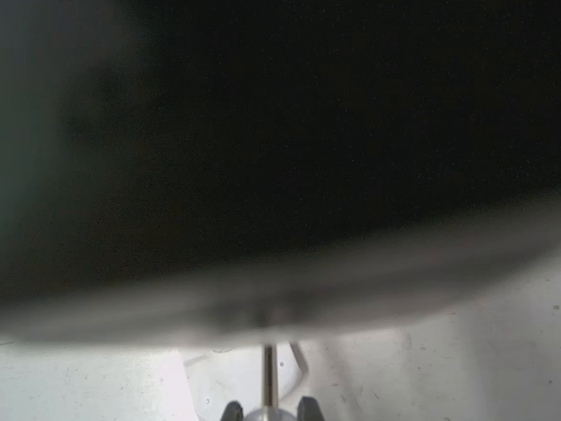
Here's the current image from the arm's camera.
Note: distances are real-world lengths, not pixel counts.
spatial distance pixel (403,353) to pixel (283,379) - 5.3 cm
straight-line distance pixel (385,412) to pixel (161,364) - 10.1 cm
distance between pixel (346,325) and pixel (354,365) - 1.6 cm
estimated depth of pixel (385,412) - 13.5 cm
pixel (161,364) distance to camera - 14.4 cm
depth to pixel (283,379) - 14.0 cm
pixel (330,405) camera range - 13.7 cm
